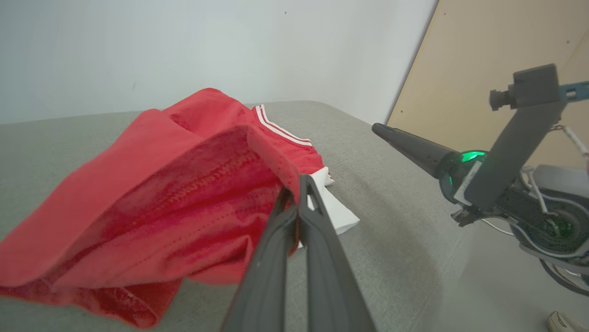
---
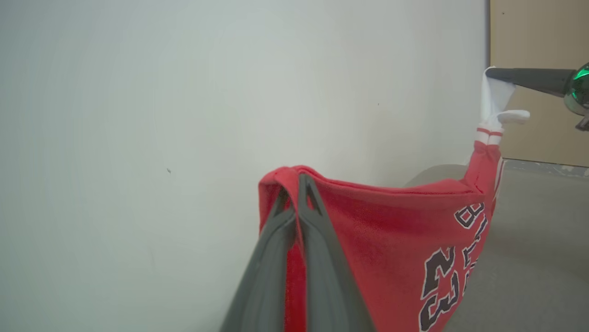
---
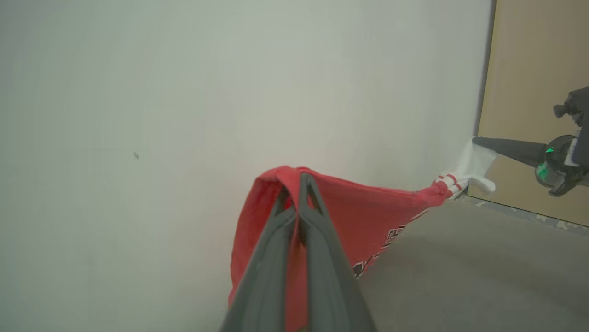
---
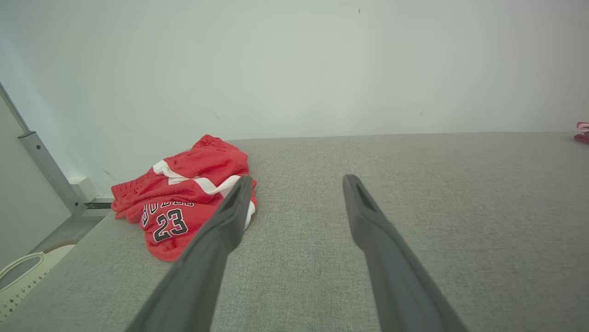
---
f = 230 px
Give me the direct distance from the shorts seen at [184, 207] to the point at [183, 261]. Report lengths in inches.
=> 8.3 inches.
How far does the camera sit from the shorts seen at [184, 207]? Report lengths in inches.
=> 9.8 inches.
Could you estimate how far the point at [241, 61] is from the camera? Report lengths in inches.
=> 22.2 inches.
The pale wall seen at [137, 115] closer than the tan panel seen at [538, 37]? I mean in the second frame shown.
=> Yes.
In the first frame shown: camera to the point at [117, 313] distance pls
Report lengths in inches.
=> 5.3 inches.
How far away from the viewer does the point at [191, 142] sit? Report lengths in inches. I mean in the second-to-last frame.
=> 12.4 inches.
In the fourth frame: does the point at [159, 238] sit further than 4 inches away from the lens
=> Yes.
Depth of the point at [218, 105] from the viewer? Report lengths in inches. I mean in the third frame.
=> 13.0 inches.
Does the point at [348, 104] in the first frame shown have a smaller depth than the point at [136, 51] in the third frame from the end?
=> No.
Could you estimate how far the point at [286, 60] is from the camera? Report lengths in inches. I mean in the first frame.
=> 28.0 inches.
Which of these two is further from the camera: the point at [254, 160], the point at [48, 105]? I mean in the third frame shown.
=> The point at [254, 160].
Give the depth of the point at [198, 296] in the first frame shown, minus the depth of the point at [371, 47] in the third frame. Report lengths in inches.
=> -14.6 inches.
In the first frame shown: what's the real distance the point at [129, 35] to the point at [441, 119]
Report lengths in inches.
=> 56.5 inches.
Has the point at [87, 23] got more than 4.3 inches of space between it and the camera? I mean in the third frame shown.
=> Yes.
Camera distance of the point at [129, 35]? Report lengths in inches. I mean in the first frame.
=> 16.9 inches.
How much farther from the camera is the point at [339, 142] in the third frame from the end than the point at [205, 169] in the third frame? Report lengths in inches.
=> 10.3 inches.
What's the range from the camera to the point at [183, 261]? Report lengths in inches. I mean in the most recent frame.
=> 2.5 inches.
